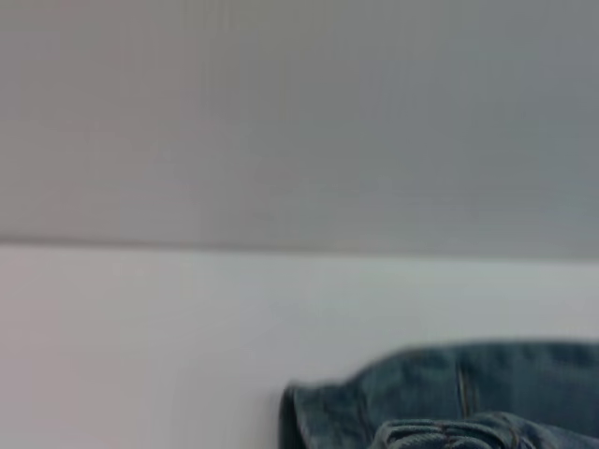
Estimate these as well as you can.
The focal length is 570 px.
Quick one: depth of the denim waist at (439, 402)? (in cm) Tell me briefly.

Depth: 39.5 cm.

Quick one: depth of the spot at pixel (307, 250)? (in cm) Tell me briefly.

Depth: 48.5 cm.

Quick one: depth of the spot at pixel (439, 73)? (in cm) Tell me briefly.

Depth: 37.5 cm.

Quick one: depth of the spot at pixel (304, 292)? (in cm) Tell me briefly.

Depth: 46.6 cm.

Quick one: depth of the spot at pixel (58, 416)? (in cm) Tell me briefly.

Depth: 36.2 cm.

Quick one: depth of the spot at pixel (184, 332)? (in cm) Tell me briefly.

Depth: 42.3 cm.

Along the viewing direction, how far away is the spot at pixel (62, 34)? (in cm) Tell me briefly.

35.5 cm, roughly.

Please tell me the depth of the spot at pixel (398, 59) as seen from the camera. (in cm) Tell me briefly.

I'd estimate 36.8 cm.

